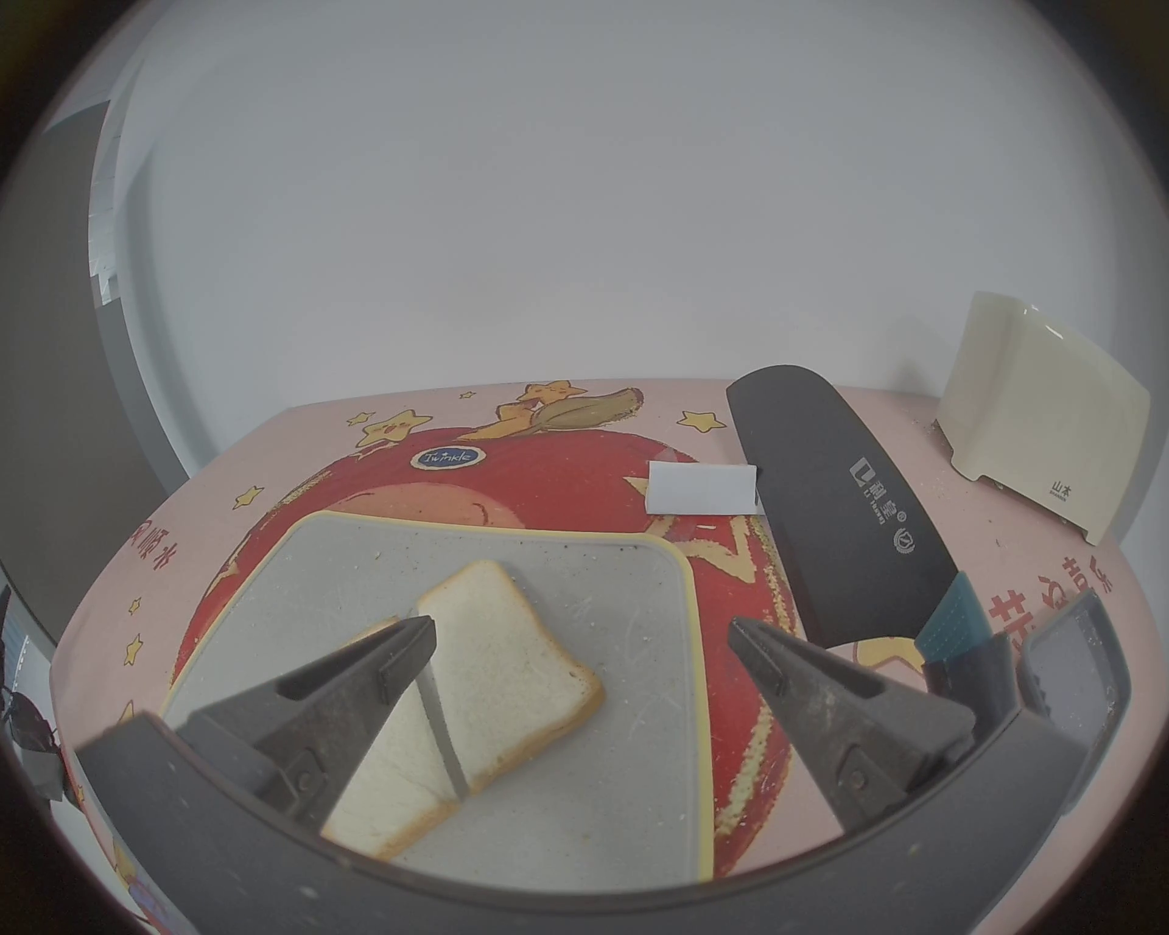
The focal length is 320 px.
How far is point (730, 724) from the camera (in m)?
0.085
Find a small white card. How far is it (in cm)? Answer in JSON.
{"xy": [702, 487], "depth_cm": 16.3}
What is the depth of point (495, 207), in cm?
27.4
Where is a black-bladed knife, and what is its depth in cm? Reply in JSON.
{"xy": [840, 499], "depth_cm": 10.6}
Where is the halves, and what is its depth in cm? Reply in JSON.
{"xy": [505, 663], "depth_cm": 10.8}
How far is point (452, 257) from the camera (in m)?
0.306
